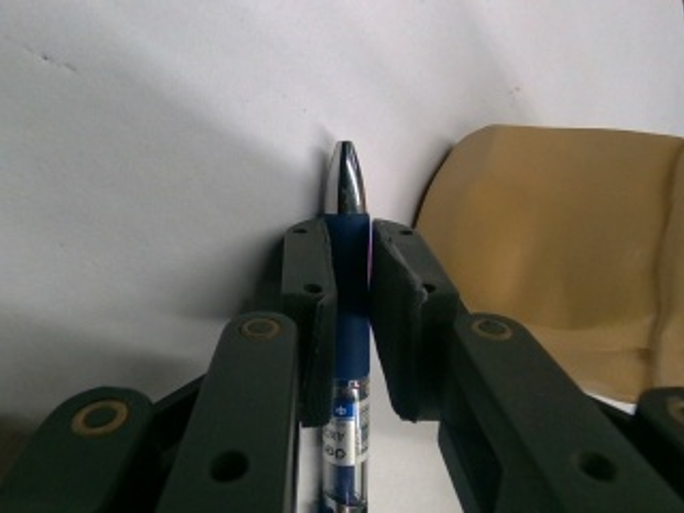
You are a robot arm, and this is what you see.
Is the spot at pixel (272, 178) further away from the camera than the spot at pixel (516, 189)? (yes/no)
no
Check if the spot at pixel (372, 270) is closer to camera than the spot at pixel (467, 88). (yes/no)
yes
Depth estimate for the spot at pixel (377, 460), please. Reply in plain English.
Maybe 13.8 cm.
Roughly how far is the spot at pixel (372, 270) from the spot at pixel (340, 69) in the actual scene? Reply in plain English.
~4.8 cm
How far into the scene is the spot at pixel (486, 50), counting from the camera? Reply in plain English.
Close to 15.8 cm.
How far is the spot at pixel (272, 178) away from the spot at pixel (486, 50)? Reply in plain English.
My estimate is 10.2 cm.
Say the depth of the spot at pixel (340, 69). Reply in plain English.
It's about 10.8 cm away.
